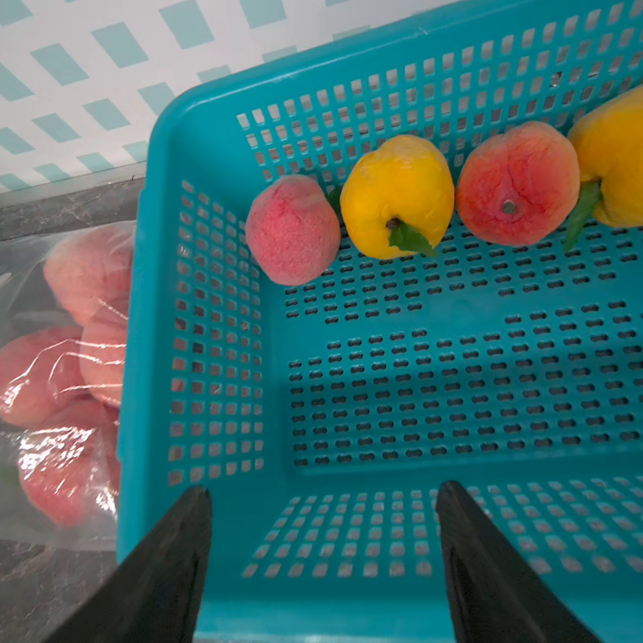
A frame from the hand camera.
Given the gripper's current pointing direction, how far ahead of the fingertips is the bagged peaches at (x=37, y=378)? A rough figure will do. -> 0.15 m
What direction, left or right, puts the gripper in line with the basket at (x=484, y=378)? -> right
Give the along-axis distance from the fingertip plane to the yellow peach at (x=396, y=195). A rough figure will do. -> 0.16 m
